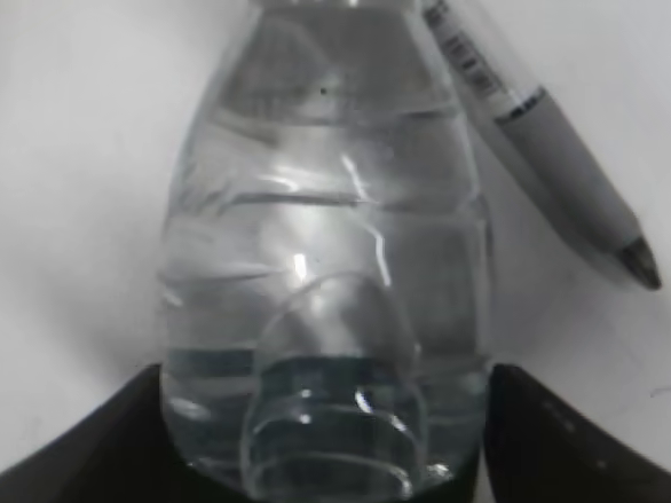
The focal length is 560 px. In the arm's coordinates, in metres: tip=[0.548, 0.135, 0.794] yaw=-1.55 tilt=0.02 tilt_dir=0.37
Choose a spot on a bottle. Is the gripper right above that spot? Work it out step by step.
Bottle: pixel (326, 264)
Spot straight below the gripper: (331, 401)
Offset right in the picture ≈ -0.001 m
Offset up in the picture ≈ 0.028 m
Picture right, in the arm's axes = (cos(yaw), sin(yaw)) = (cos(-1.55), sin(-1.55)) = (0.021, -1.000)
Picture up, in the arm's axes = (-sin(yaw), cos(yaw)) = (1.000, 0.021)
Move = offset right · picture right + offset up · picture up = -0.001 · (0.021, -1.000) + 0.028 · (1.000, 0.021) = (0.028, 0.002) m
Target = tip + move = (0.548, 0.135) + (0.028, 0.002) = (0.576, 0.137) m
Distance to move = √(0.028² + 0.002²) = 0.028 m
Lined up (within 0.02 m)? 0.028 ≥ 0.02, so no
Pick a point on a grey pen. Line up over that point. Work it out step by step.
Grey pen: pixel (533, 123)
Spot straight below the gripper: (331, 401)
Offset right in the picture ≈ 0.041 m
Offset up in the picture ≈ 0.056 m
Picture right, in the arm's axes = (cos(yaw), sin(yaw)) = (cos(-1.55), sin(-1.55)) = (0.021, -1.000)
Picture up, in the arm's axes = (-sin(yaw), cos(yaw)) = (1.000, 0.021)
Move = offset right · picture right + offset up · picture up = 0.041 · (0.021, -1.000) + 0.056 · (1.000, 0.021) = (0.057, -0.040) m
Target = tip + move = (0.548, 0.135) + (0.057, -0.040) = (0.605, 0.095) m
Distance to move = √(0.057² + (-0.040)²) = 0.070 m
Lined up before moving (within 0.02 m)? 0.070 ≥ 0.02, so no
